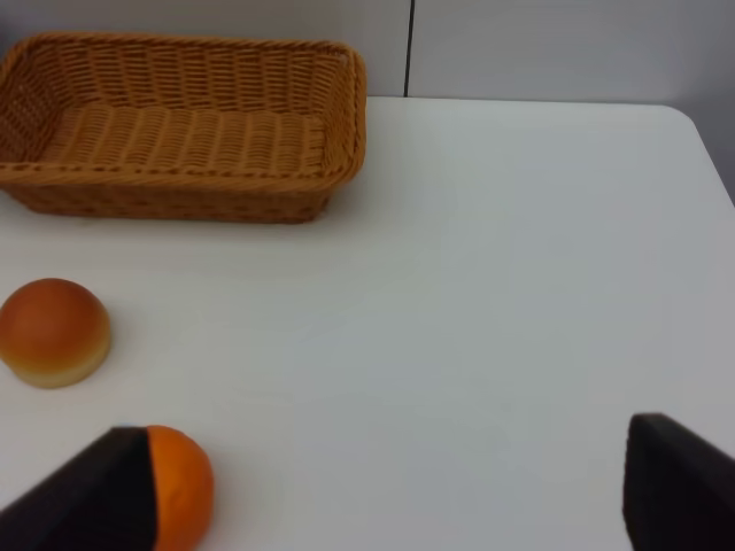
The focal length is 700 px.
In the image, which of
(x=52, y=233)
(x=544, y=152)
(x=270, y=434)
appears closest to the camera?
(x=270, y=434)

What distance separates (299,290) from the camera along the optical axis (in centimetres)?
50.9

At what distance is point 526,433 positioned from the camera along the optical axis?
0.44m

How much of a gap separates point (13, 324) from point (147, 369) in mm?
83

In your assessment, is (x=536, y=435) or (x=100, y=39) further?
(x=100, y=39)

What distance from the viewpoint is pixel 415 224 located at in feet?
1.86

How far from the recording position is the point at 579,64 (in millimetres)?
680

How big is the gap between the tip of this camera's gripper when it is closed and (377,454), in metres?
0.31

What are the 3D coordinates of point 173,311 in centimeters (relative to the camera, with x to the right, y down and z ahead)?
(-13.6, 2.2, 48.8)

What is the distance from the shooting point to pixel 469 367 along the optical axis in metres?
0.47

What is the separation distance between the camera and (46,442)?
0.41 meters

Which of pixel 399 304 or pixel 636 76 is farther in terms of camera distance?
pixel 636 76

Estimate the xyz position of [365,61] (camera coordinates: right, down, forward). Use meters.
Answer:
(-0.004, -0.210, 0.676)

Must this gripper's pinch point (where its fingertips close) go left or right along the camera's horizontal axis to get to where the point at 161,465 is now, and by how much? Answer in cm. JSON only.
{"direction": "left", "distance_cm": 10.5}

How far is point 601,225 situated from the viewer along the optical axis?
57.8 centimetres

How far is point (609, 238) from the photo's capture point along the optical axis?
0.57 m

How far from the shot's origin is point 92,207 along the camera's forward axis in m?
0.53

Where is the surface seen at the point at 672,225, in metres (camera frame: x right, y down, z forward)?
(0.249, -0.045, 0.583)

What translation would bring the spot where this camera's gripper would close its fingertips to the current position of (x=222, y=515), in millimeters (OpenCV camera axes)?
(-84, 101, 270)

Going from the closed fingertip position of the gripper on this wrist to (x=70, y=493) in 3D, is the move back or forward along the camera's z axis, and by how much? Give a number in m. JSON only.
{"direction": "back", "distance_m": 0.026}

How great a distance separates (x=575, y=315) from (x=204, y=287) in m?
0.27

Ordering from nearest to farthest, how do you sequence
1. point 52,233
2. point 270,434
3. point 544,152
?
1. point 270,434
2. point 52,233
3. point 544,152

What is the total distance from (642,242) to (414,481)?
28.9cm

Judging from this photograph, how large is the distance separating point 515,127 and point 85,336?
0.43 m

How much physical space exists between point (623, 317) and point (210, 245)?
1.019ft

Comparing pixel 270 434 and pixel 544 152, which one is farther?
pixel 544 152

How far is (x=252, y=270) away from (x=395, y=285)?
10.7 centimetres
